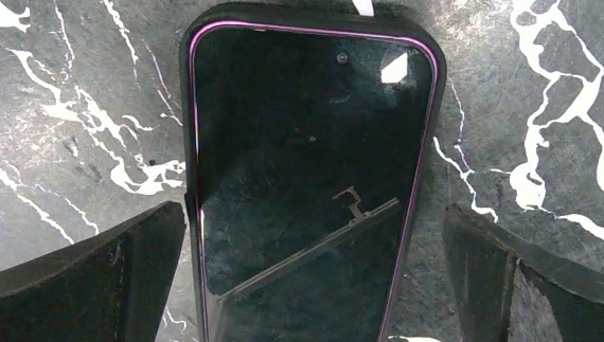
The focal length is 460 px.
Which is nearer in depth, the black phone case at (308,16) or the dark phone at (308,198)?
the black phone case
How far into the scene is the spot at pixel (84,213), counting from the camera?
6.7 in
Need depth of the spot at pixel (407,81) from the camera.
5.1 in
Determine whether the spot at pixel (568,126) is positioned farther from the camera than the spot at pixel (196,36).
yes
